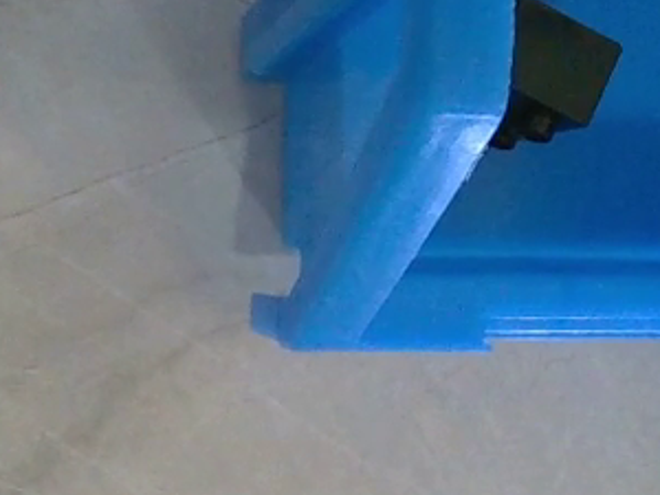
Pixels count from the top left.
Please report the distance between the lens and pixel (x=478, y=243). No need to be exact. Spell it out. twenty-three centimetres
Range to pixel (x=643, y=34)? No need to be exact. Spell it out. twenty-five centimetres
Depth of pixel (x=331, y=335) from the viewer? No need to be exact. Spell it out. sixteen centimetres
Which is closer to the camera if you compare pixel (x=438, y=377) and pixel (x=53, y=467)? pixel (x=53, y=467)
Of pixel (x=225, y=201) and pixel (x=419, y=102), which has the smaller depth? pixel (x=419, y=102)
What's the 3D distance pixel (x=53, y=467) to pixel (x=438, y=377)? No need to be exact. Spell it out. ten centimetres
